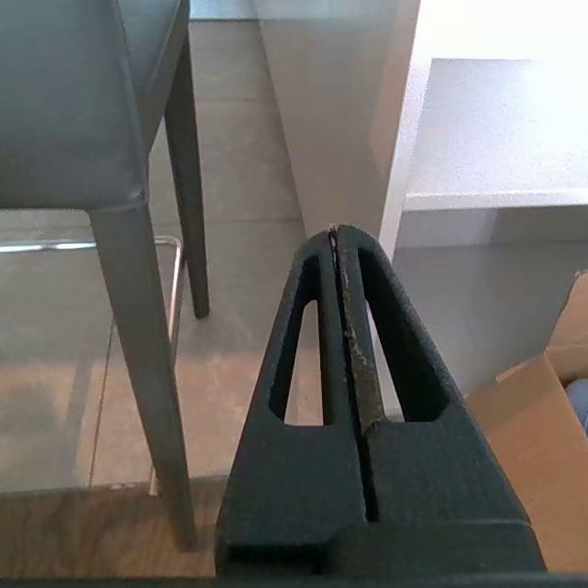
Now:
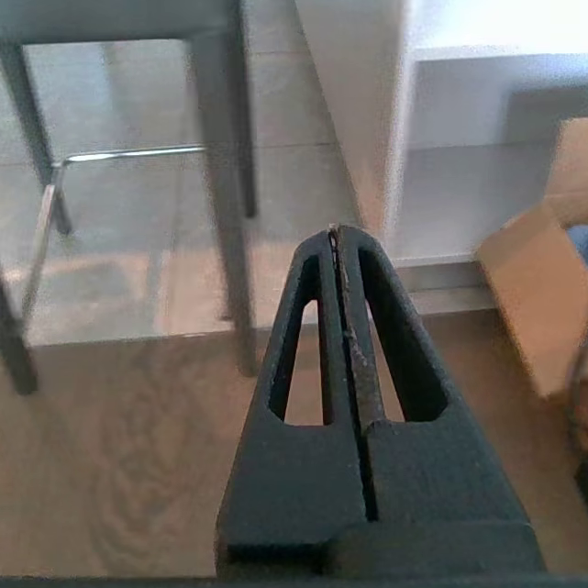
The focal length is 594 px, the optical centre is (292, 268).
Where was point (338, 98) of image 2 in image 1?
[305, 181]
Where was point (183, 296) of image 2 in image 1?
[112, 430]
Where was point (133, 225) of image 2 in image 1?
[61, 323]
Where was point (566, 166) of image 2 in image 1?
[575, 319]
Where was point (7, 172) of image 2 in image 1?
out of view
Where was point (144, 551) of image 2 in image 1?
out of view
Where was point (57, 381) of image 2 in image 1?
out of view
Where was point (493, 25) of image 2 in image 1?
[499, 161]
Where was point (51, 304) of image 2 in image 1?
out of view
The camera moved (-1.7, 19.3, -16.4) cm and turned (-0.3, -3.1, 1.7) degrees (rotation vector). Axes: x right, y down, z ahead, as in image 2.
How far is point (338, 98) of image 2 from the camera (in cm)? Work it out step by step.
Match in image 1: (305, 181)
Lens distortion: small
Without the rotation = (305, 181) rotated by (0.3, 3.1, -1.7) degrees = (335, 177)
Disparity in y = 177 - 98 = 79 px
Pixels from centre = 177 - 268 = -91 px
Depth = (focal length * move down - pixels from centre * move ahead) / disparity = (594 * 19.3 - (-91) * (-16.4)) / 79 = (11464.2 - 1492.4) / 79 = 9971.8 / 79 = 126.2 cm
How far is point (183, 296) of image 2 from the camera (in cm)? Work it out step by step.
Match in image 1: (112, 430)
Lens distortion: small
Without the rotation = (112, 430) rotated by (0.3, 3.1, -1.7) degrees = (152, 429)
Disparity in y = 429 - 296 = 133 px
Pixels from centre = 429 - 268 = 161 px
Depth = (focal length * move down - pixels from centre * move ahead) / disparity = (594 * 19.3 - 161 * (-16.4)) / 133 = (11464.2 - (-2640.4)) / 133 = 14104.6 / 133 = 106.0 cm
